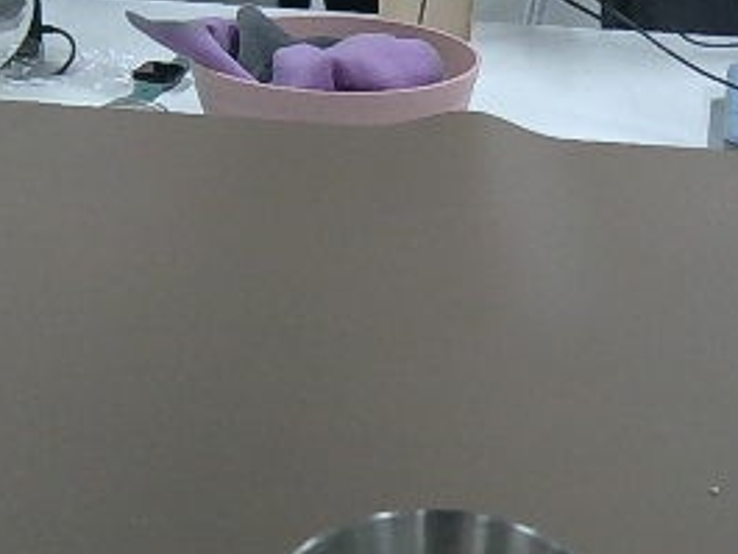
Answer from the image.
The camera sees the spot at pixel column 394, row 224 at a depth of 0.593 meters.
The spot at pixel column 9, row 513 is at a depth of 0.386 meters.
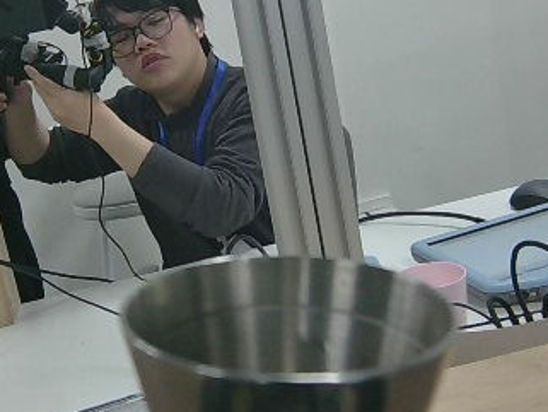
The camera sees the jigger at column 285, row 407 at a depth of 0.095 meters.
The spot at pixel column 43, row 139 is at a depth of 1.507 meters.
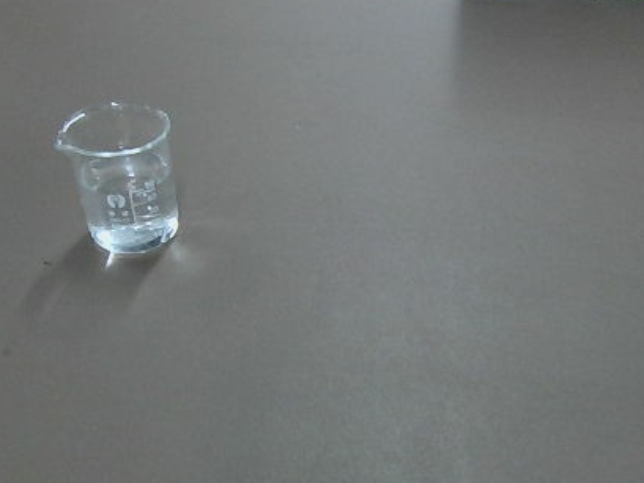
The camera sees the spot at pixel column 624, row 181 at a depth of 0.423 meters.
The spot at pixel column 214, row 170 is at a depth of 0.428 meters.
